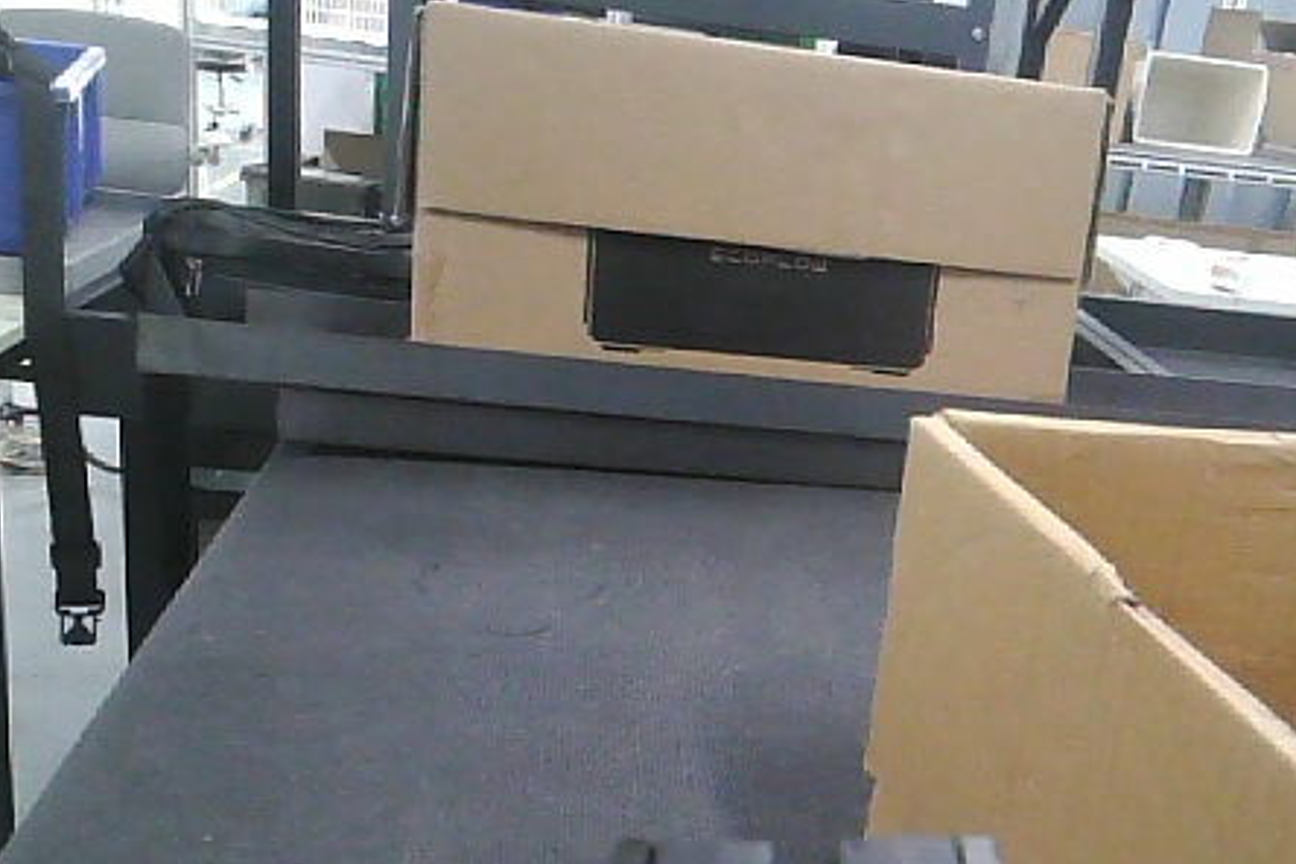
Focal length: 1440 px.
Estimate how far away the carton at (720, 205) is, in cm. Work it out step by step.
Real size ≈ 53.0 cm
Edges: (419, 170), (1086, 248)
Size in the image = sqrt((1086 - 419)^2 + (248 - 170)^2) = 672 px
Depth = focal length * real size / size in the image = 1440 * 53.0 / 672 = 113.6 cm
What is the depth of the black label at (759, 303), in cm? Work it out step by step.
Real size ≈ 27.7 cm
Edges: (589, 288), (932, 319)
Size in the image = sqrt((932 - 589)^2 + (319 - 288)^2) = 344 px
Depth = focal length * real size / size in the image = 1440 * 27.7 / 344 = 116.0 cm
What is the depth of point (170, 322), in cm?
99.7
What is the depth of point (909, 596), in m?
0.551
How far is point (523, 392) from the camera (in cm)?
107.2
